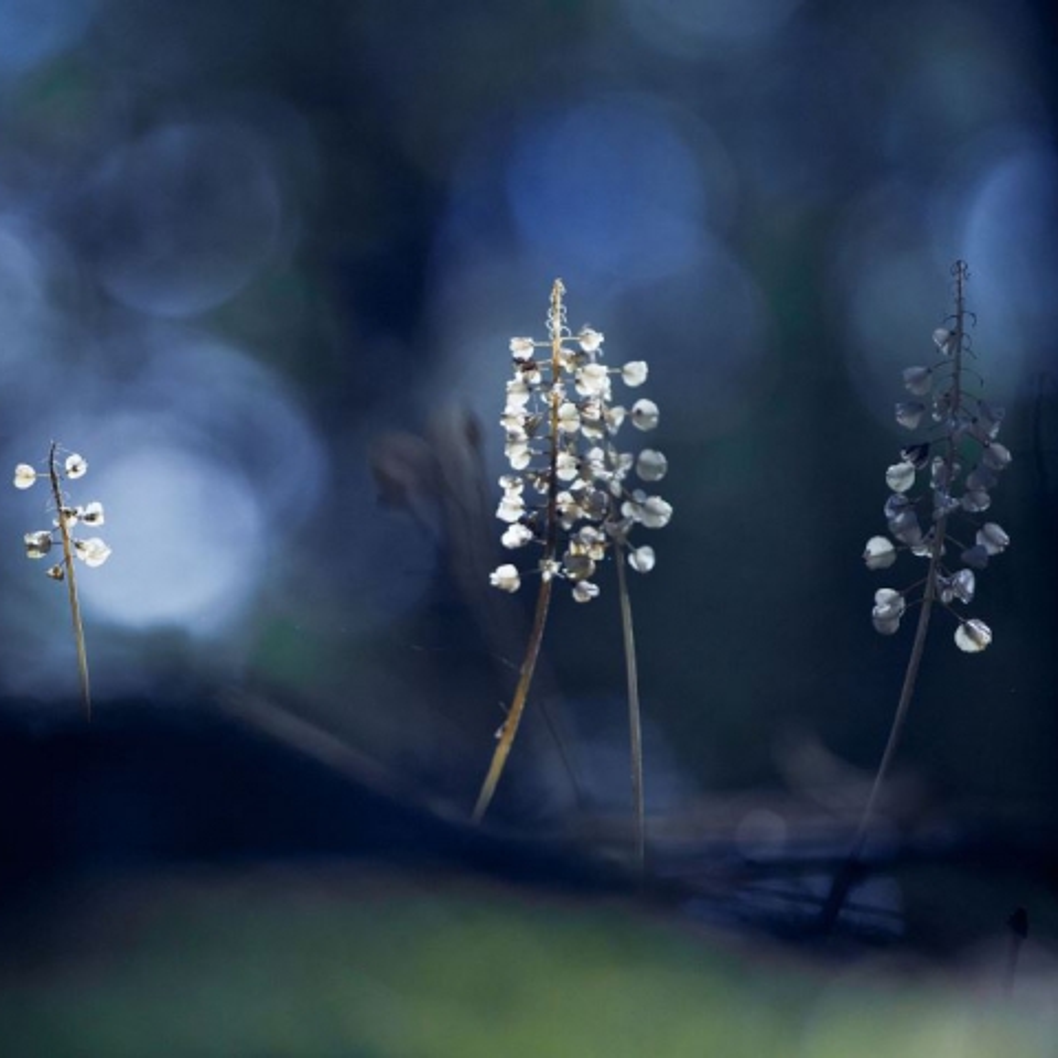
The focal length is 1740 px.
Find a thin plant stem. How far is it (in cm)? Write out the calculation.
Pixel: (920, 633)
Endpoints: (827, 931), (966, 270)
Apparent size = sqrt((966 - 827)**2 + (931 - 270)**2) = 675 px
Actual size ~ 13.0 cm
Distance from the camera = focal length * actual size / apparent size = 1740 * 13.0 / 675 = 33.5 cm
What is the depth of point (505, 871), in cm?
32.1
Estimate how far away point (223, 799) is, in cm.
32.6
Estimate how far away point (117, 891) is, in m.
0.30
